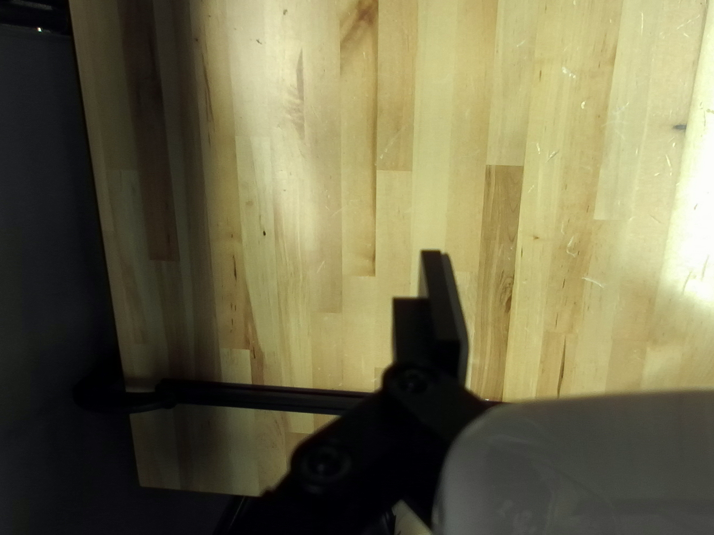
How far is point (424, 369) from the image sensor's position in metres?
0.105

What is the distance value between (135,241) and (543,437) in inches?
24.02

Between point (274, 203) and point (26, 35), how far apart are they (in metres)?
0.276

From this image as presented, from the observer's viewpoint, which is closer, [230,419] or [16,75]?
[16,75]

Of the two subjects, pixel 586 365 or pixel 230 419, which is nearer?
pixel 586 365

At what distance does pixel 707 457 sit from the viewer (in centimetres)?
6.7

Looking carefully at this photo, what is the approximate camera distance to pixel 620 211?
0.536m

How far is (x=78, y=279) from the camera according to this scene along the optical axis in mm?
638

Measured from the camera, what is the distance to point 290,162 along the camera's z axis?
0.568 metres

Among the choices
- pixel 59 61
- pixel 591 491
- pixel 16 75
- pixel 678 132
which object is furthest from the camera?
pixel 59 61

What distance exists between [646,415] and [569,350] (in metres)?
0.549

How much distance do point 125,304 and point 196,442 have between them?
188mm

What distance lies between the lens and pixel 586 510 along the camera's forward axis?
6.3 cm

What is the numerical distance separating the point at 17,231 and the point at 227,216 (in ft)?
0.635

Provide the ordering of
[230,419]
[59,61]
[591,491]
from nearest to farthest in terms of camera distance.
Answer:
1. [591,491]
2. [59,61]
3. [230,419]

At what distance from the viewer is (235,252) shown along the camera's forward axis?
0.607 metres

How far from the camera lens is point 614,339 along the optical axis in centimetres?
57.5

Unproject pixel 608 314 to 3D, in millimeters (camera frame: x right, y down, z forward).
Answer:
(256, 48, 568)

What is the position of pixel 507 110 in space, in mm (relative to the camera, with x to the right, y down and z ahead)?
(139, -145, 523)

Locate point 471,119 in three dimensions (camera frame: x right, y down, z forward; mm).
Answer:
(108, -139, 530)

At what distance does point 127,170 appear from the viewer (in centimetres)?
59.7

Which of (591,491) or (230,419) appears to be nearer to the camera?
(591,491)

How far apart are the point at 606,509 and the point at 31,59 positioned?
64.0cm
